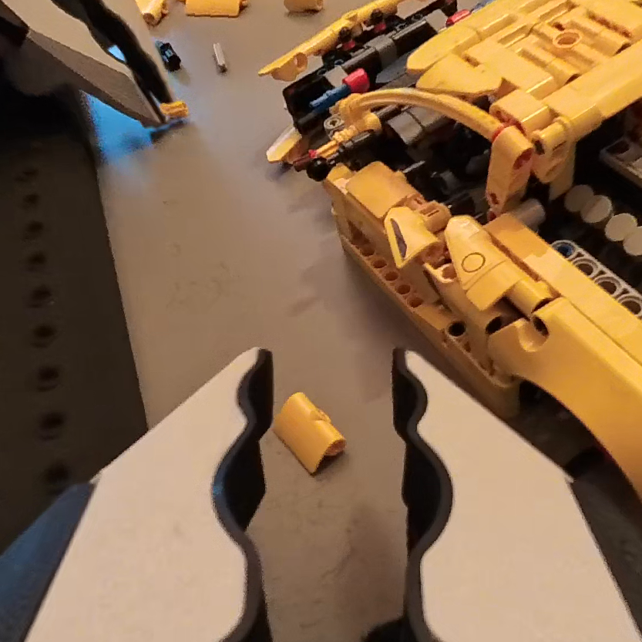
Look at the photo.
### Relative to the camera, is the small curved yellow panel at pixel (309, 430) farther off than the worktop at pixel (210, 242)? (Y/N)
N

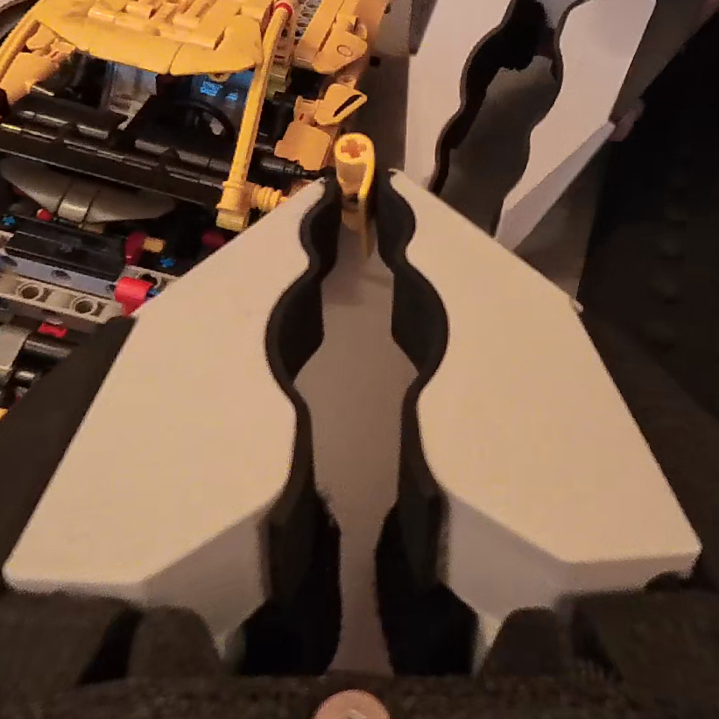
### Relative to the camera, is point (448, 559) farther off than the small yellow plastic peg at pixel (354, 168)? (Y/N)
N

